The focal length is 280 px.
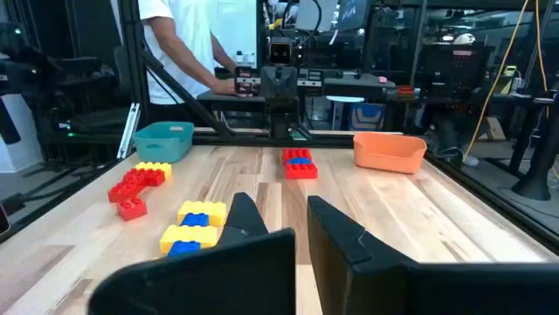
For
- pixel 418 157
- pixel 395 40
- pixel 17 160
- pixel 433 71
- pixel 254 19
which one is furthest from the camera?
pixel 395 40

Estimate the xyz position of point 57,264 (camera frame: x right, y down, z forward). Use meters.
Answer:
(-0.267, 0.125, 0.329)

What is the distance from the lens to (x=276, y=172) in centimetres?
60.4

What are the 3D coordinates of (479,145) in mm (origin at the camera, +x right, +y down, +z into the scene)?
(2283, -148, 3293)

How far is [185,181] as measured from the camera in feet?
1.799

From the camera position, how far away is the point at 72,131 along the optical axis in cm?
76.3

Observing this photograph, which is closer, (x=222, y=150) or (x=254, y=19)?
(x=222, y=150)

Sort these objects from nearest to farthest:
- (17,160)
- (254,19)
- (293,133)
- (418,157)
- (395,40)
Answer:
(418,157), (293,133), (17,160), (254,19), (395,40)

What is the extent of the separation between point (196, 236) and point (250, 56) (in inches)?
117.16

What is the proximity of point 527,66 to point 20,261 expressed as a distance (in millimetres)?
3773

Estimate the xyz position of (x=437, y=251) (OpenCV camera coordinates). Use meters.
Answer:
(0.203, 0.124, 0.374)

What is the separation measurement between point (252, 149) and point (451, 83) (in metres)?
2.037

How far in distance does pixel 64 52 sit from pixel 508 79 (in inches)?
148.54

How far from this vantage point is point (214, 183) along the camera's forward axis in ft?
1.799

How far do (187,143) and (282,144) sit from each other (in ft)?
0.805

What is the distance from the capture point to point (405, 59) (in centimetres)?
347.8

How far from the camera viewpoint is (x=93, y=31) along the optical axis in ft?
7.823

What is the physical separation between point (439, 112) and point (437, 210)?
2.602m

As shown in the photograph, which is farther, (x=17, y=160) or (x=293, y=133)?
(x=17, y=160)

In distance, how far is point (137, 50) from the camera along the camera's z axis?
27.89 inches

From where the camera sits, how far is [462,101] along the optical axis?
220.5cm

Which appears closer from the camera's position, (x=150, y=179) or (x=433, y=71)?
(x=150, y=179)

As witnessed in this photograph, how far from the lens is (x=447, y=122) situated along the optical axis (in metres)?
2.696
